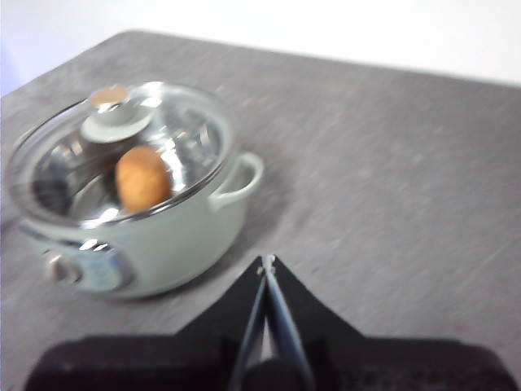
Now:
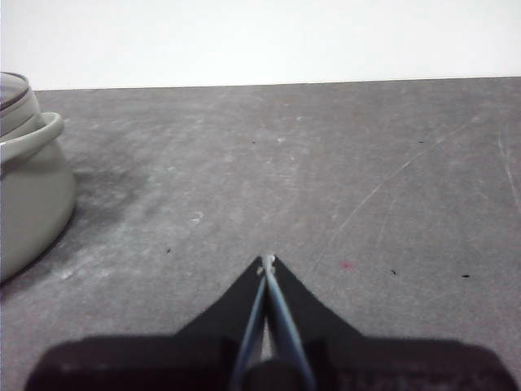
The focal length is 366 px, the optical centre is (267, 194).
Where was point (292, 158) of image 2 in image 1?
[427, 186]
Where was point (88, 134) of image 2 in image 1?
[240, 113]
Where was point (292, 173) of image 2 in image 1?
[425, 208]
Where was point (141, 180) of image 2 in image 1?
[289, 184]
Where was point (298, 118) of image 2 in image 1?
[437, 130]
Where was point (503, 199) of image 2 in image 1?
out of view
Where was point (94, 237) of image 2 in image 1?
[258, 240]
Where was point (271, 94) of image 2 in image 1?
[412, 87]
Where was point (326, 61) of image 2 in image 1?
[481, 56]
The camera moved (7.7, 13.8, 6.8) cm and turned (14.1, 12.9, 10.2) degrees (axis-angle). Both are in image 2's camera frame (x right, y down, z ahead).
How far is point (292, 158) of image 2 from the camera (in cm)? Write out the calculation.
Same point in image 1: (427, 186)
Lens distortion: small
Corrected for the turn = (427, 186) rotated by (-14.1, -12.9, -10.2) degrees = (342, 255)
Parallax in y = 255 - 158 = 97 px
Pixels from centre = 255 - 194 = 61 px
Depth = (focal length * move down - pixels from centre * move ahead) / parallax = (366 * 13.8 - 61 * 6.8) / 97 = (5050.8 - 414.8) / 97 = 4636 / 97 = 47.8 cm
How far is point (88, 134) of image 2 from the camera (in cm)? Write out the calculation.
Same point in image 1: (240, 113)
Lens distortion: small
Corrected for the turn = (240, 113) rotated by (-14.1, -12.9, -10.2) degrees = (149, 216)
Parallax in y = 216 - 134 = 82 px
Pixels from centre = 216 - 194 = 22 px
Depth = (focal length * move down - pixels from centre * move ahead) / parallax = (366 * 13.8 - 22 * 6.8) / 82 = (5050.8 - 149.6) / 82 = 4901.2 / 82 = 59.8 cm
